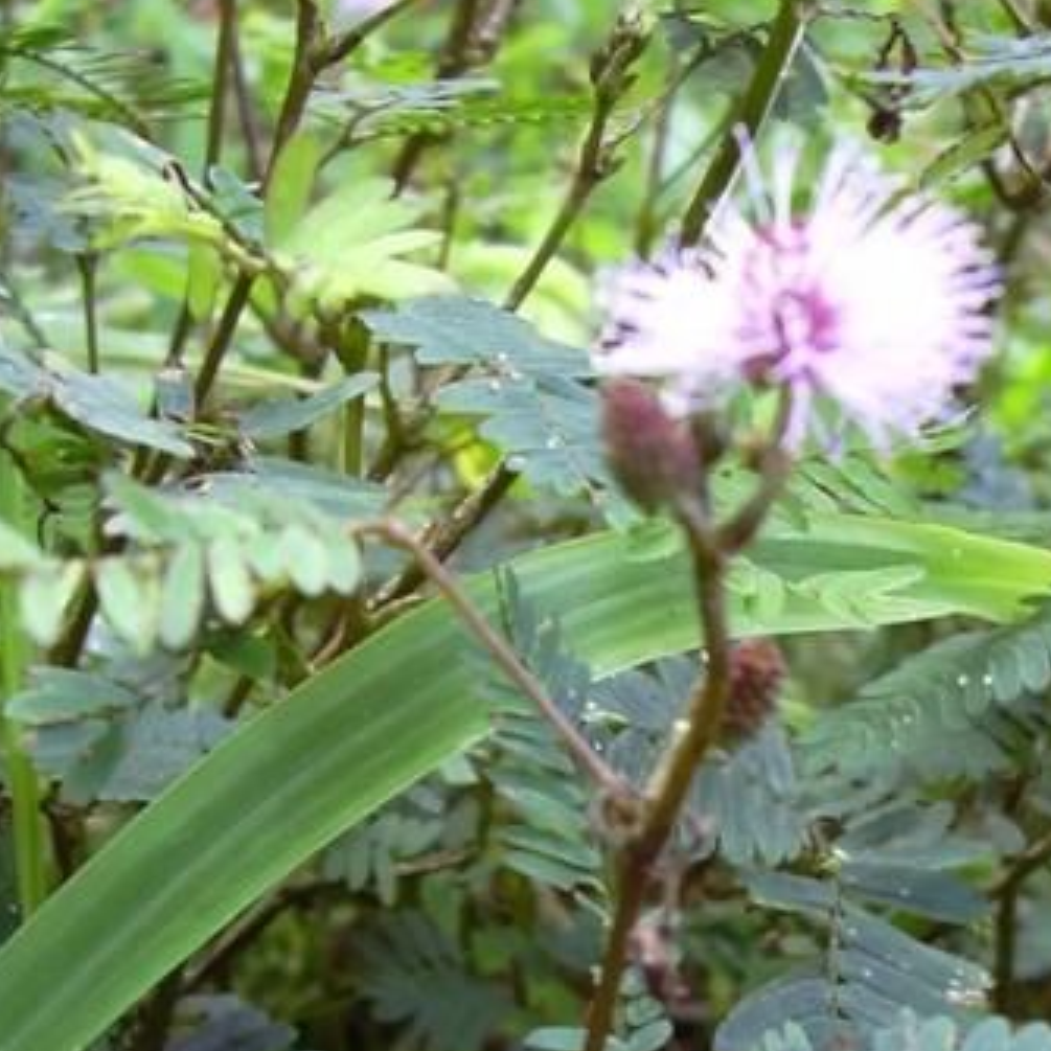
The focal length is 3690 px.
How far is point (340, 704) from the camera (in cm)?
23.5
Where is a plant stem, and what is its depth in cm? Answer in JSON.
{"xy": [506, 660], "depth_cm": 19.2}
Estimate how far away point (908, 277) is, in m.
0.192
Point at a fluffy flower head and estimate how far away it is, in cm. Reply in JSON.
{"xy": [814, 302], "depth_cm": 18.9}
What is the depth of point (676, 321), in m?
0.190
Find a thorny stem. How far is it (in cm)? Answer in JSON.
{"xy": [635, 873], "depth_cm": 18.9}
